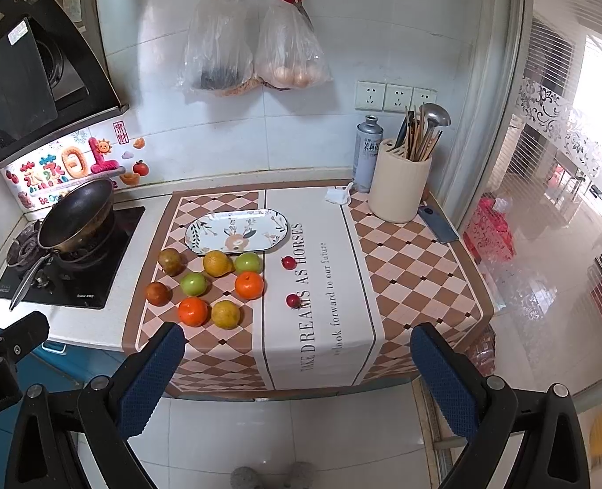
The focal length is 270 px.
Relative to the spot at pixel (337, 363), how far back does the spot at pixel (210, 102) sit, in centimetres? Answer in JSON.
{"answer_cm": 9.5}
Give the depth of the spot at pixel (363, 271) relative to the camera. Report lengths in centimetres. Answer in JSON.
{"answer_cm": 63.6}
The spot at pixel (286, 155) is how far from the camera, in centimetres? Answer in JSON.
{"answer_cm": 83.5}
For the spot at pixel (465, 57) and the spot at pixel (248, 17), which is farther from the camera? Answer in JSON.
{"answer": "spot at pixel (465, 57)"}
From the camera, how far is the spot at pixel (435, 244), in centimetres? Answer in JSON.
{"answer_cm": 69.7}
